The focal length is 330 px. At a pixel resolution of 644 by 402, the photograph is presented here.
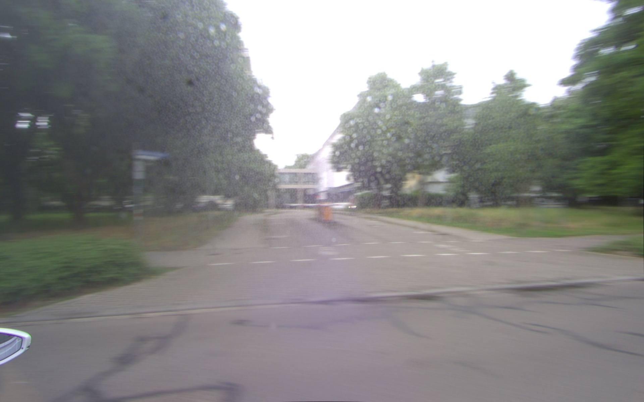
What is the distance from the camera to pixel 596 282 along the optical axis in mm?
6454

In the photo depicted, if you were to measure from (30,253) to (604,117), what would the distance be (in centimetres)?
2705

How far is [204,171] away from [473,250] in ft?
75.1

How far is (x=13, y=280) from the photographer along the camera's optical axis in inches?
198

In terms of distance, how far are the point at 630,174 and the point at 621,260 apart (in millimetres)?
13232

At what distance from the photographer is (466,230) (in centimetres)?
1526

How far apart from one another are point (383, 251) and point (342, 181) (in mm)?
46646

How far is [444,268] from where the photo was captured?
7467 mm

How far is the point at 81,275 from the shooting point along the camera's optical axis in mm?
5742

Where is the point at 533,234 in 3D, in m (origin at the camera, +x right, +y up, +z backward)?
(8.41, -1.06, -13.12)

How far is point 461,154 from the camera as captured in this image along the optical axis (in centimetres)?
2519

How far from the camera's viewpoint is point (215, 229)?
1452cm

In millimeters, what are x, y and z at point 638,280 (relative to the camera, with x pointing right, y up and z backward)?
(6378, -1431, -6650)

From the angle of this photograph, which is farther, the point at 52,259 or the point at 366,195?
the point at 366,195

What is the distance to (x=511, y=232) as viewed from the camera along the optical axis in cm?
1372

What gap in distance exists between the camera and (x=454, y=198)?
38.7 m

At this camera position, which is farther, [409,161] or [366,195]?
[366,195]

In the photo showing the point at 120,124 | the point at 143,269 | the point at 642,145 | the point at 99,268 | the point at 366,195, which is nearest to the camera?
the point at 99,268

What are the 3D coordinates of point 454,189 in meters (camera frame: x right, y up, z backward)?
(14.83, 1.95, -36.92)

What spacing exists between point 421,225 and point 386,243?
7695mm

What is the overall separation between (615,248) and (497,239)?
3.51m

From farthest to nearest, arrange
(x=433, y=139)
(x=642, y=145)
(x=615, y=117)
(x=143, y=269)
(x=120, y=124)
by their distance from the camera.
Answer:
1. (x=433, y=139)
2. (x=615, y=117)
3. (x=642, y=145)
4. (x=120, y=124)
5. (x=143, y=269)

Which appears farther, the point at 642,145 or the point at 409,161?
the point at 409,161
